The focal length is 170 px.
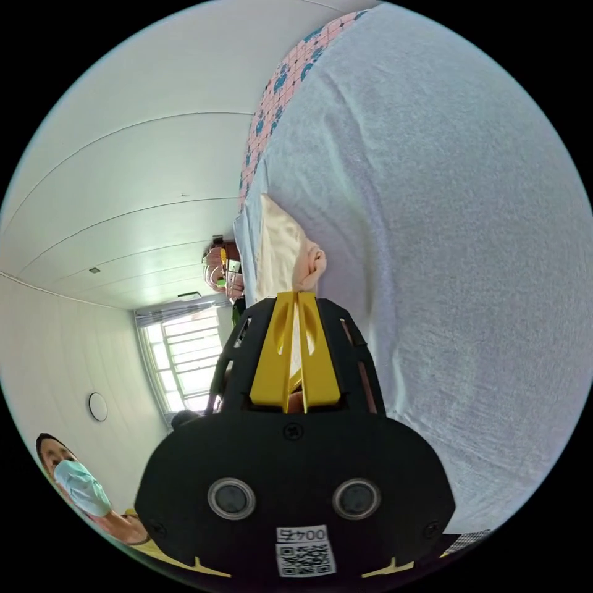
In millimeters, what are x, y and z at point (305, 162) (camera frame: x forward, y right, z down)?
(205, 11, -200)

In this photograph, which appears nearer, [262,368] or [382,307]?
[262,368]

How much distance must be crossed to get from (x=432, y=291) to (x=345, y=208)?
12.0 centimetres

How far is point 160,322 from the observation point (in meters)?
2.659

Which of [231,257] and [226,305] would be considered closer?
[231,257]

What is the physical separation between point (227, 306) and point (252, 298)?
2731 mm

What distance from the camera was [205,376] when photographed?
9.529ft

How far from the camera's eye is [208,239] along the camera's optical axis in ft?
3.829

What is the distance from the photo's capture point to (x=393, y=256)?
129 mm

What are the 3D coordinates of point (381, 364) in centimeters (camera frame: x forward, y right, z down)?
(16.1, 8.7, 6.7)

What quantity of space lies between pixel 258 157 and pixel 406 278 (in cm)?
51.1

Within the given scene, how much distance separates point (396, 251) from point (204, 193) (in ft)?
3.089

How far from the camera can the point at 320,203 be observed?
20.1 centimetres

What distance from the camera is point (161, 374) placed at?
2601 millimetres

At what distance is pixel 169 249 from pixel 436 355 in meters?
1.540

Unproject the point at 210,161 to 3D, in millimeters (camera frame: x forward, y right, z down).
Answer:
(527, -365, -580)

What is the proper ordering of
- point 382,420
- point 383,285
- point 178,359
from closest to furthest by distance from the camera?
point 382,420, point 383,285, point 178,359

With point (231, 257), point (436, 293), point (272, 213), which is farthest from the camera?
point (231, 257)

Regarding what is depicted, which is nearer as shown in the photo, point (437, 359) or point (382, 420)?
point (382, 420)

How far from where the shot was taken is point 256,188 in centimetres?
43.2

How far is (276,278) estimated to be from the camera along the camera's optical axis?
14.83 inches

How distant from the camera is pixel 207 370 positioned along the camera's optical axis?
9.626 feet

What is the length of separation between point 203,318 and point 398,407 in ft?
11.405
